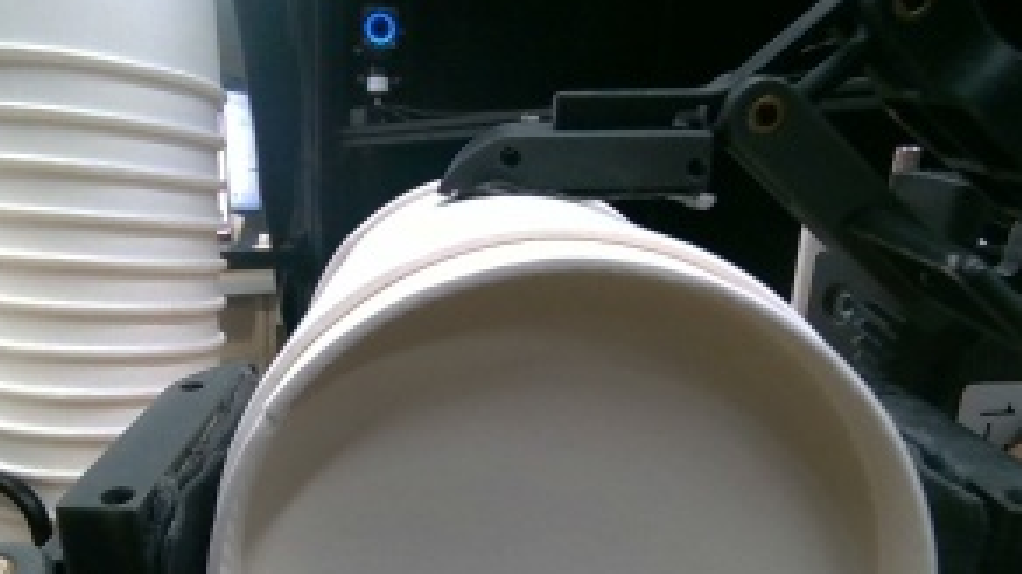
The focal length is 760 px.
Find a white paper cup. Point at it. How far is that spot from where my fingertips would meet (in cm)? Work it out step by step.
Where the fingertips would meet: at (511, 452), depth ~ 11.4 cm
White paper cup: at (575, 540), depth ~ 7.6 cm
Forward = object depth - fingertip depth = 7.6 - 11.4 = -3.8 cm
Right of the fingertips ~ 0.3 cm
Down from the fingertips ~ 0.6 cm
Total distance = sqrt(forward**2 + right**2 + down**2) = sqrt((-3.8)**2 + 0.3**2 + 0.6**2) = 3.9 cm
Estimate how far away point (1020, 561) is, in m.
0.071
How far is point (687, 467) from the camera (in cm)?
7.4
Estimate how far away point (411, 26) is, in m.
1.383
